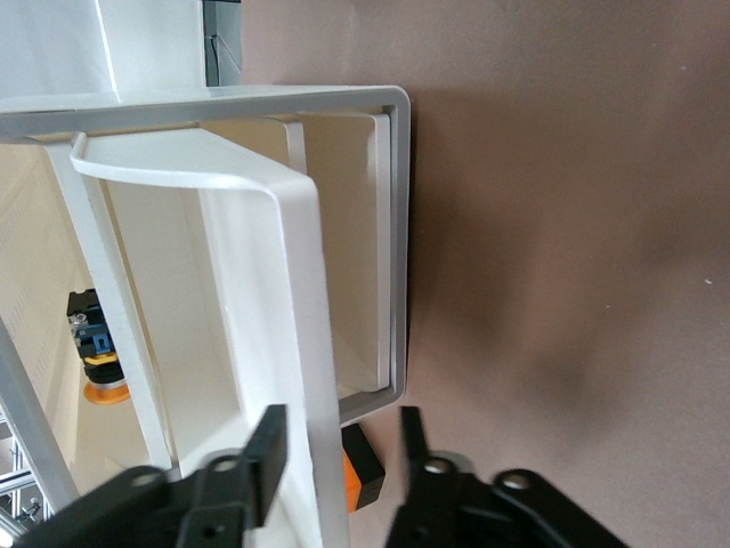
At which pixel can you see a drawer lip, and how far away, in centimetres? If something is missing from the image, reply "skip".
column 299, row 343, 14.0 centimeters
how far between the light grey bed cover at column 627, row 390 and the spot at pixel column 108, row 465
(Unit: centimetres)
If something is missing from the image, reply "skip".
skip
